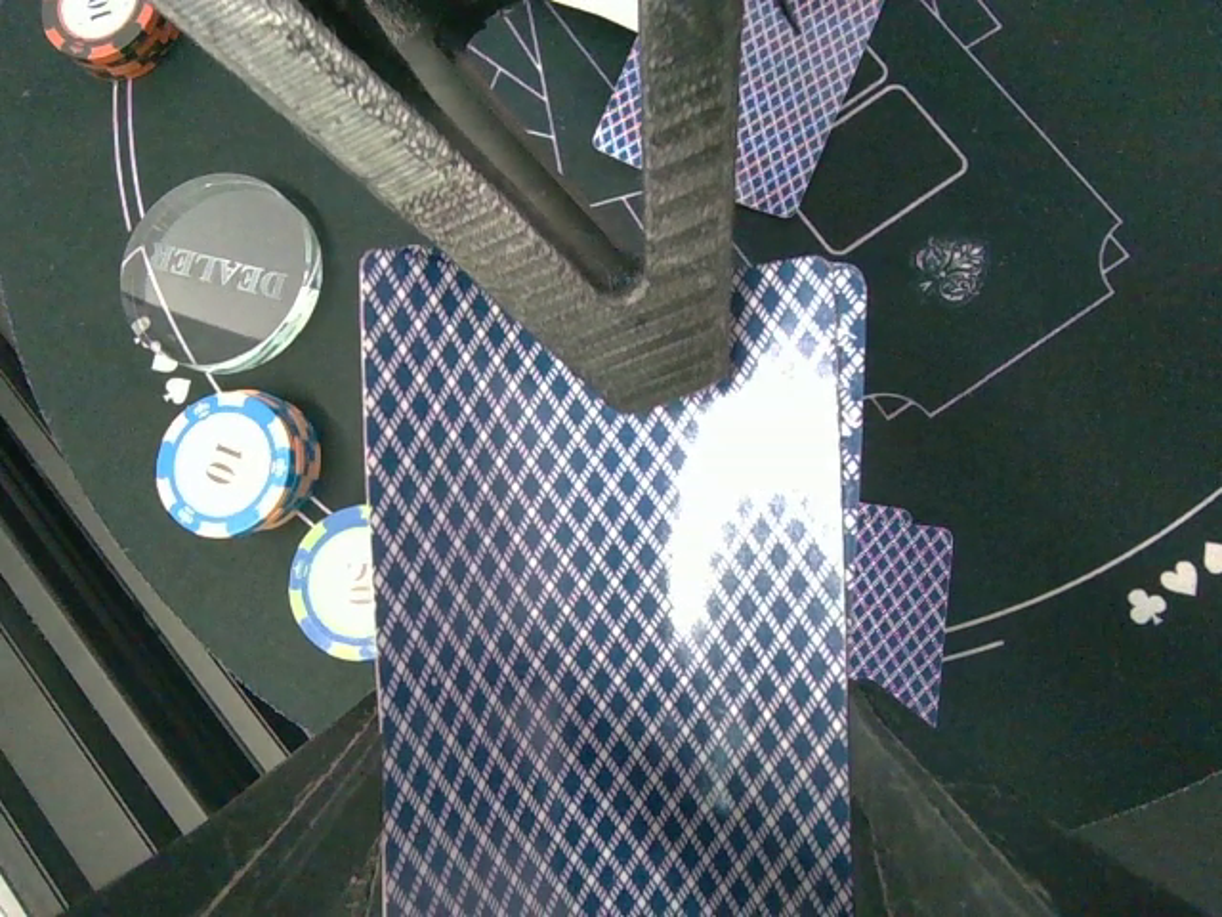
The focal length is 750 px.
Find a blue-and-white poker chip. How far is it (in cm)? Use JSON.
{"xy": [226, 449], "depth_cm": 20.2}
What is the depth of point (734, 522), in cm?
8.5
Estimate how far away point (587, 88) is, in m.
0.22
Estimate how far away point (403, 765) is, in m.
0.08
